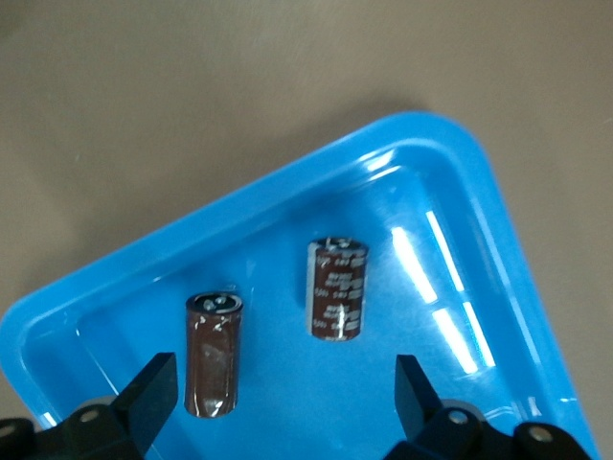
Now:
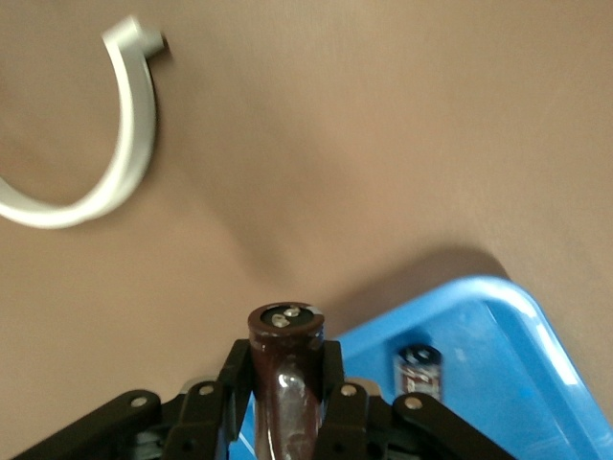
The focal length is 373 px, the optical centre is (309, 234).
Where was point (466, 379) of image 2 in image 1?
[390, 281]
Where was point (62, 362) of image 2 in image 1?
out of view
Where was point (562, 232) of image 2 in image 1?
[517, 90]
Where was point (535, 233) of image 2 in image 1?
[487, 88]
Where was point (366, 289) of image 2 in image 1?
[274, 151]
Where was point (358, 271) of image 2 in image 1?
[266, 124]
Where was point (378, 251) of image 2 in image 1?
[294, 97]
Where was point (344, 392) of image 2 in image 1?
on the gripper
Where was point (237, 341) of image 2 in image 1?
on the gripper
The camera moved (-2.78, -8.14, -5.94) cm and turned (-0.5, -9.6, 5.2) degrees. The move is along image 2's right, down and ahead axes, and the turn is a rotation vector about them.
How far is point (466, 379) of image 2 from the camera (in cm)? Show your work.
Match in image 1: (390, 281)
Lens distortion: small
With the camera's turn undone = (390, 281) rotated by (0.5, 9.6, -5.2) degrees = (462, 269)
Disparity in y = 269 - 379 = -110 px
Pixels from centre = 269 - 234 = 35 px
Depth = (focal length · move down - pixels from centre · move ahead) / disparity = (373 · (-8.14) - 35 · (-5.94)) / (-110) = (-3036.22 - (-207.9)) / (-110) = -2828.32 / (-110) = 25.7 cm
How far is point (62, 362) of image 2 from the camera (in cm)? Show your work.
Match in image 1: out of view, so can't triangulate
Depth by eye ≈ 31.4 cm
